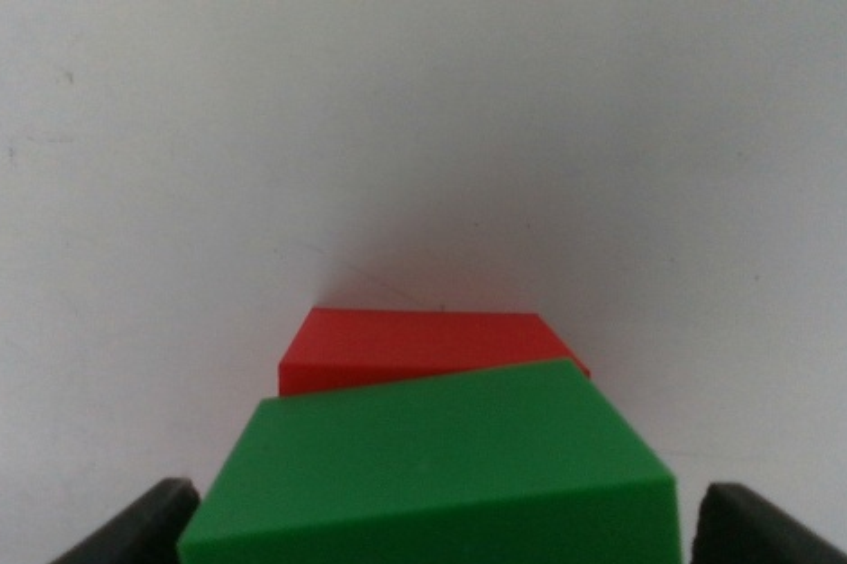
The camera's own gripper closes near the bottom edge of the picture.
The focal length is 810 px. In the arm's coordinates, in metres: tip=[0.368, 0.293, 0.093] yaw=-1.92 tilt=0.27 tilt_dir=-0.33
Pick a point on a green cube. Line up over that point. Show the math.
Green cube: at (437, 512)
Where the gripper would land: (441, 547)
Gap right in the image ≈ -0.001 m
Gap up in the image ≈ 0.015 m
Image right, in the arm's axes = (cos(yaw), sin(yaw)) = (cos(-1.92), sin(-1.92)) = (-0.342, -0.940)
Image up, in the arm's axes = (-sin(yaw), cos(yaw)) = (0.940, -0.342)
Move = gap right × image right + gap up × image up = -0.001 × (-0.342, -0.940) + 0.015 × (0.940, -0.342) = (0.014, -0.004) m
New position = tip + move = (0.368, 0.293) + (0.014, -0.004) = (0.382, 0.289) m
Distance to move = √(0.014² + (-0.004)²) = 0.015 m
Already lined up (within 0.02 m)? 0.015 < 0.02, so yes
